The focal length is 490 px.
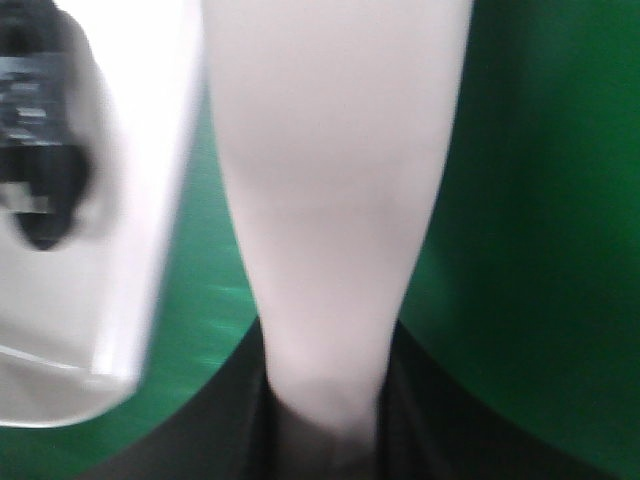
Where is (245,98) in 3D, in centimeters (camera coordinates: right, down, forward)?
(-1.2, -1.9, 7.6)

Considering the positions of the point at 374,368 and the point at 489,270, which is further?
the point at 489,270

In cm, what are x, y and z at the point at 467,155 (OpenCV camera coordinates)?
(6.5, -3.1, 22.2)

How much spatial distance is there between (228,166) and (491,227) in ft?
0.51

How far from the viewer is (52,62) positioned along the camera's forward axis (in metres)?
0.20

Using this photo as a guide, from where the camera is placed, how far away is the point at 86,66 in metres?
0.22

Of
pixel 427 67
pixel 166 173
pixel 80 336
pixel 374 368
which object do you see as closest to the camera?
pixel 427 67

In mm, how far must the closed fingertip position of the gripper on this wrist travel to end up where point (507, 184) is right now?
126

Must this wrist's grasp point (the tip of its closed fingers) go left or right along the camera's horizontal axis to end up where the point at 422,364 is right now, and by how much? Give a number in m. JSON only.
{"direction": "right", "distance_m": 0.019}

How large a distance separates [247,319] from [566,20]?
0.617 ft

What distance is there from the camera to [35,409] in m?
0.23

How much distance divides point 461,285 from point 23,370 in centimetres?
21.3

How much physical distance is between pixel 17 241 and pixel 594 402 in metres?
0.29

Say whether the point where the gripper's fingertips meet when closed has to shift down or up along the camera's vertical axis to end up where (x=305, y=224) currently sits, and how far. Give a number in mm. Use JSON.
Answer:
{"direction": "up", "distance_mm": 30}

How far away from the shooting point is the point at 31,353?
246mm

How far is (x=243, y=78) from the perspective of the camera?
0.246 ft

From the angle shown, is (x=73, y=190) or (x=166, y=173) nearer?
(x=73, y=190)

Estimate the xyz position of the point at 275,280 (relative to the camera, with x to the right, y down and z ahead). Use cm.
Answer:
(-0.8, 1.0, 8.6)

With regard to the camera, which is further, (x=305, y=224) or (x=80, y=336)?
(x=80, y=336)

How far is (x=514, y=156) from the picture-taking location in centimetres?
20.5

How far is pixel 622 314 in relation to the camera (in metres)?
0.22

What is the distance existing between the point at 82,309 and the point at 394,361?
0.679 ft

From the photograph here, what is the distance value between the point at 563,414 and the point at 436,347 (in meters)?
0.07

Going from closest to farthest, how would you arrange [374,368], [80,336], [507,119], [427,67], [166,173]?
1. [427,67]
2. [374,368]
3. [507,119]
4. [166,173]
5. [80,336]

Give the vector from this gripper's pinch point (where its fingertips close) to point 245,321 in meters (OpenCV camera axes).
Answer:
(-0.038, 0.018, 0.123)

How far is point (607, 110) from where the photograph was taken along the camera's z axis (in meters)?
0.20

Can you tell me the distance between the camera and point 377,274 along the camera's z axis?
0.283ft
